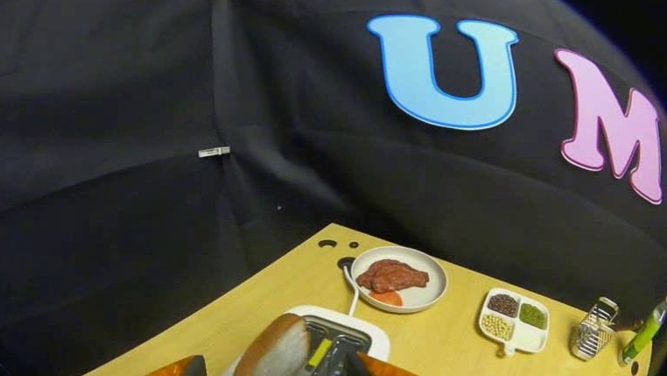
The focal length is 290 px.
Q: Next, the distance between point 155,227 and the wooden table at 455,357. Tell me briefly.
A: Best guess: 82.3 cm.
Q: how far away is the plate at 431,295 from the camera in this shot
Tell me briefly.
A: Around 51.6 cm.
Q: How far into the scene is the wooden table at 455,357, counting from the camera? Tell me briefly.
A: About 36.7 cm from the camera.
